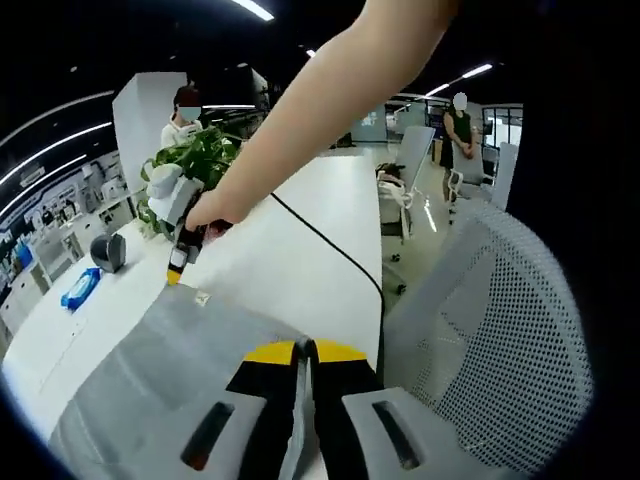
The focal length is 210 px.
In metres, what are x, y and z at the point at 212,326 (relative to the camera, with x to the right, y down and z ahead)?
(-0.139, 0.117, 0.258)

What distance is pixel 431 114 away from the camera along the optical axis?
425.0 cm

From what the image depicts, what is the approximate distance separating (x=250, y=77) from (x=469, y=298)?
198.0cm

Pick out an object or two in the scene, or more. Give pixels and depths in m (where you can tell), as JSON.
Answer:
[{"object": "black cable", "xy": [328, 241]}, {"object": "white table", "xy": [300, 260], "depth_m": 0.404}, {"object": "grey towel", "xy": [160, 371], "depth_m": 0.182}, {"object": "white mesh chair", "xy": [500, 330]}]

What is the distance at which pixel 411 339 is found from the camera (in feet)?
0.669

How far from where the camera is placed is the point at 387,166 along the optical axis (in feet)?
3.635

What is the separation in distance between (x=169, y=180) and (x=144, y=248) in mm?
473

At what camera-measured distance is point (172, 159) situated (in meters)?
0.471

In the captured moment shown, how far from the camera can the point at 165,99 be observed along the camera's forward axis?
2115 millimetres

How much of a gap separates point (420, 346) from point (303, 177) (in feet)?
3.064

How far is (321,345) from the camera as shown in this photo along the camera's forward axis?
0.318 ft

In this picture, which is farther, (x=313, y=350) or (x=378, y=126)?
(x=378, y=126)

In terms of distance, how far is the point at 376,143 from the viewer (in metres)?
5.433

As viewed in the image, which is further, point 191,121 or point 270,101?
point 270,101

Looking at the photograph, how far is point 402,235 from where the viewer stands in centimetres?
99.0

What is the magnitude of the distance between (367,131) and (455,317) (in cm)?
631.9

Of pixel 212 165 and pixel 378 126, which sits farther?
pixel 378 126

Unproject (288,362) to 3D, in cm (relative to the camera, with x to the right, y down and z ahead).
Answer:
(-1.0, 5.2, 8.2)
